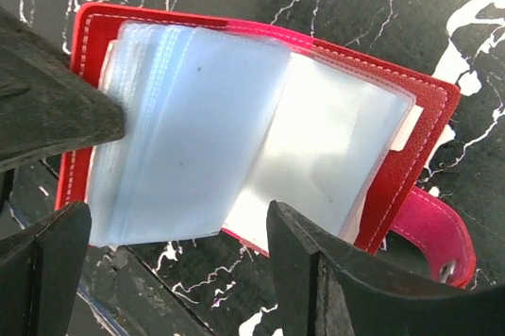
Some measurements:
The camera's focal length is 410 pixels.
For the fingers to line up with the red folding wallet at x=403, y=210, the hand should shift 8.8 cm right.
